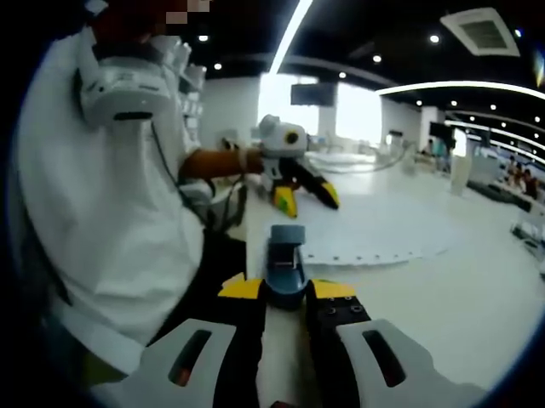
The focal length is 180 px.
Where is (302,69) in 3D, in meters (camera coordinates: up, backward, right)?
(3.449, -3.931, 0.537)

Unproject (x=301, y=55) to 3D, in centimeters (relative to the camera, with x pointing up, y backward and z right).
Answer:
(336.8, -328.3, 45.4)

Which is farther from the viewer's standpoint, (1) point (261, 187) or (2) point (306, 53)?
(2) point (306, 53)

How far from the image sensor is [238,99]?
13.137 ft

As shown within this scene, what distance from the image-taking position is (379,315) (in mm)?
95

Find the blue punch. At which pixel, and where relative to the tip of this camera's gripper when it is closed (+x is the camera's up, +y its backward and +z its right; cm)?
(286, 259), offset (0.9, -0.3, -0.8)

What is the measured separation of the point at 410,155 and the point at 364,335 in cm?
75.1

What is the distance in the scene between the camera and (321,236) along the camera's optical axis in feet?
0.67

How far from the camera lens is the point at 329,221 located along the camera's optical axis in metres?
0.24

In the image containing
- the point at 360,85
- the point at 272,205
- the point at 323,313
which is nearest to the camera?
the point at 323,313

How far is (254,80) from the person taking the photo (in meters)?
3.90

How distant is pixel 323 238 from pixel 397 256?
8.8 cm

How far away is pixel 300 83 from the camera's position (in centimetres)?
217.3

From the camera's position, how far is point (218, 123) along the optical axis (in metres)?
4.09

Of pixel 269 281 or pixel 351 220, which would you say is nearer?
pixel 269 281

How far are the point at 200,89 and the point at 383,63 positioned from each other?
4150mm

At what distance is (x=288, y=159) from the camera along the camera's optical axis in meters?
0.33

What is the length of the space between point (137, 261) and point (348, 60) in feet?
15.96
